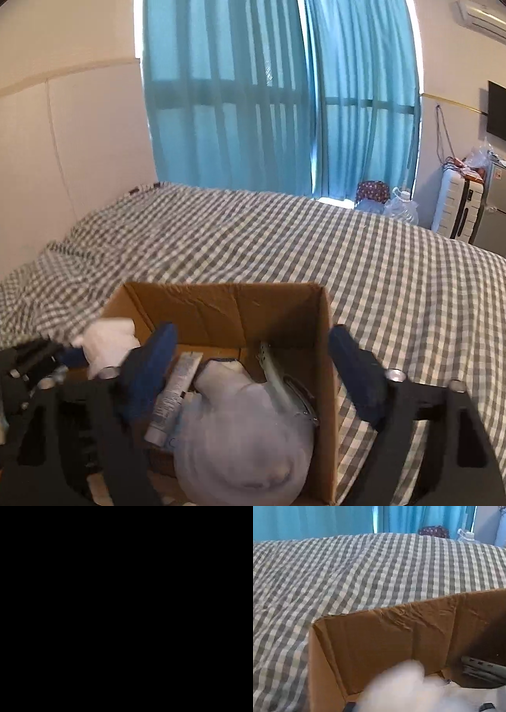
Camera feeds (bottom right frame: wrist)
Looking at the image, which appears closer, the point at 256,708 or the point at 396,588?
the point at 256,708

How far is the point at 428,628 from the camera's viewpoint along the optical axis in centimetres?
20.0

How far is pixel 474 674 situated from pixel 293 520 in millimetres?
1000

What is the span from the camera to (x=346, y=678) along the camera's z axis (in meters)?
0.210

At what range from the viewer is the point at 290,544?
56.9 cm

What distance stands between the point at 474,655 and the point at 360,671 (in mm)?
132

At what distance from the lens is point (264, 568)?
1.539 feet

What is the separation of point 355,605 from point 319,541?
0.319 meters

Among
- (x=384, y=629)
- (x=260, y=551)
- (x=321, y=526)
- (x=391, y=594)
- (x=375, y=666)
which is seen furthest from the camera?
(x=321, y=526)

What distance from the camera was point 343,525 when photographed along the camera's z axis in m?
1.420

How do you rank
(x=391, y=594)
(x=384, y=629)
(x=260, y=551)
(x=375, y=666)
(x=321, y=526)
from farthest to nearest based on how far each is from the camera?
1. (x=321, y=526)
2. (x=260, y=551)
3. (x=391, y=594)
4. (x=375, y=666)
5. (x=384, y=629)

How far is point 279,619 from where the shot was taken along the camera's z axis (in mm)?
315

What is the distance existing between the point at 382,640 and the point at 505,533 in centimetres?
174.4

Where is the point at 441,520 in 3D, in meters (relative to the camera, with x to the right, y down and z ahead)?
(0.576, -0.894, 2.054)

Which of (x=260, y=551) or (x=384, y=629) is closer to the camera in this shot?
(x=384, y=629)

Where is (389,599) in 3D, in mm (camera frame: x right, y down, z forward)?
(15, -15, 347)

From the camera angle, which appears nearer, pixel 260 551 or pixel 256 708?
pixel 256 708

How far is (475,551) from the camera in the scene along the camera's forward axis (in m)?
0.436

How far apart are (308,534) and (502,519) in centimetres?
151.7

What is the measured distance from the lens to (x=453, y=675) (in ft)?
0.764

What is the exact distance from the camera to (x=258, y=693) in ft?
0.722

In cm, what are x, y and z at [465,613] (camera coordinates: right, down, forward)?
(8.0, 0.3, 20.1)

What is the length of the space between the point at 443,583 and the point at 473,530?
183.9 centimetres
